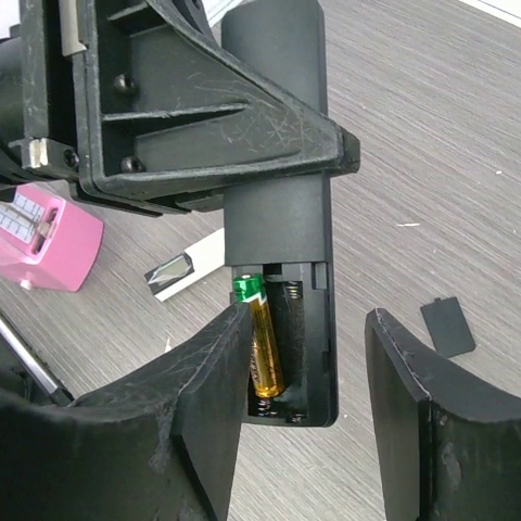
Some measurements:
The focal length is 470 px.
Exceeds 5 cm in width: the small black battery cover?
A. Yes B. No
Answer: B
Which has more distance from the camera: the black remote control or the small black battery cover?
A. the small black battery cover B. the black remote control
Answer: A
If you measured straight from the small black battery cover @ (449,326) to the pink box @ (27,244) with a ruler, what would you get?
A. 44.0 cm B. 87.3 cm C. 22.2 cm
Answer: A
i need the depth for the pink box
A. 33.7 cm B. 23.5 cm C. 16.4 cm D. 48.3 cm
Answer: D
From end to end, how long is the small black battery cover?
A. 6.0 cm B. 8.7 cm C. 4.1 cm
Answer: A
